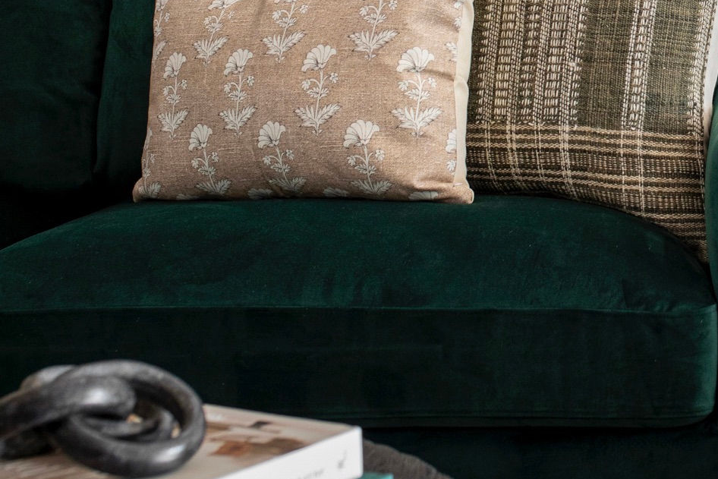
1. Find the depth of the beige floral pillow at (310, 80).
(A) 2.4 m
(B) 4.4 m
A
2. What distance separates the olive green striped pillow at (592, 13) from the camera?
(A) 6.3 m
(B) 3.9 m
(C) 10.1 m
(D) 2.4 m
D
